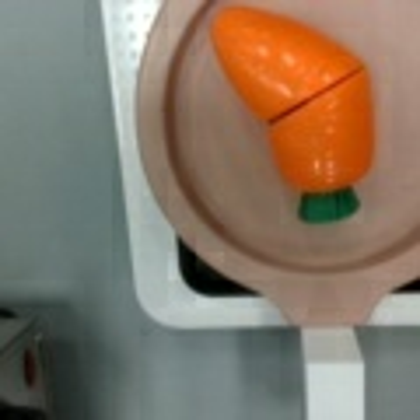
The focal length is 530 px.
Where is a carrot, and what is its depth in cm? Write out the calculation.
Location: (313, 99)
Edges: (264, 12), (352, 179)
Apparent size = √((352 − 264)² + (179 − 12)²) = 189 px
Real size ≈ 6.0 cm
Distance = focal length × real size / apparent size = 530 × 6.0 / 189 = 16.8 cm
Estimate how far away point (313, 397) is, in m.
0.185
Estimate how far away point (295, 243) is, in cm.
20.6
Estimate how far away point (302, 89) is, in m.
0.160
